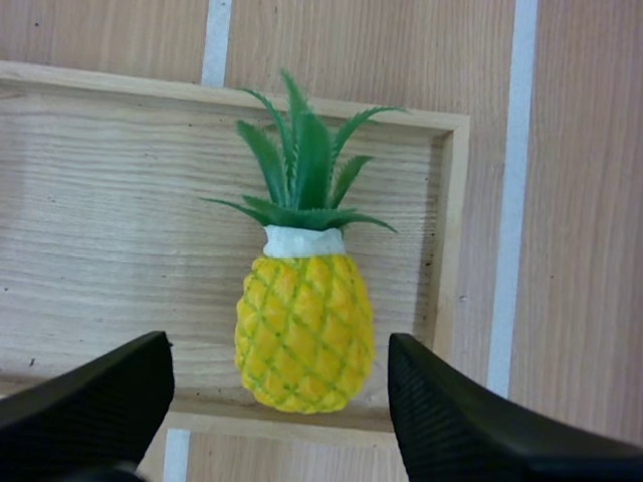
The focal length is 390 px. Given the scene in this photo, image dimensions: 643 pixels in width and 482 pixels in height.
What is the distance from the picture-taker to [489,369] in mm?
204

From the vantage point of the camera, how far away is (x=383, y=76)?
8.06 inches

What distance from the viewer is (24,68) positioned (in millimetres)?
178

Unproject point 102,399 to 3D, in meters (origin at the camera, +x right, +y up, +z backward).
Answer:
(-0.047, -0.033, -0.082)

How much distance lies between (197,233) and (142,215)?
0.03 meters

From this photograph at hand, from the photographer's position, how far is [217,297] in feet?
0.64

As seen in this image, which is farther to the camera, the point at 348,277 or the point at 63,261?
the point at 63,261

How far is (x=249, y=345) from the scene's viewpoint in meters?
0.14

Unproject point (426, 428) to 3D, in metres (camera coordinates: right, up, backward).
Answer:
(0.022, -0.040, -0.084)

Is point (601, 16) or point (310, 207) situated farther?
point (601, 16)

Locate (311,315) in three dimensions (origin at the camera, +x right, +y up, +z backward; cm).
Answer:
(-0.4, -2.5, -13.8)

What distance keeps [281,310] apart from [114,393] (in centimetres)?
6.3

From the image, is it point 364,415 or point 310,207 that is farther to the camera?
point 364,415

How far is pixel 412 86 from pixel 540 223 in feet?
0.33

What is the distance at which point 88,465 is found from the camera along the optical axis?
7.7 centimetres

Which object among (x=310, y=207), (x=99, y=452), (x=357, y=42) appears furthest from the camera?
(x=357, y=42)

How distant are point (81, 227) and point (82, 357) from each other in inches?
2.56

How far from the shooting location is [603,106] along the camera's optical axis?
207 millimetres

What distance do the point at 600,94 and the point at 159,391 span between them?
0.820 feet

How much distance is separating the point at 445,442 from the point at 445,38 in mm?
202

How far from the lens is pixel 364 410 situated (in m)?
0.19

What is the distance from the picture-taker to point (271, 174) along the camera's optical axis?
0.15 meters

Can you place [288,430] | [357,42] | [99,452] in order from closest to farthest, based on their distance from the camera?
[99,452] < [288,430] < [357,42]
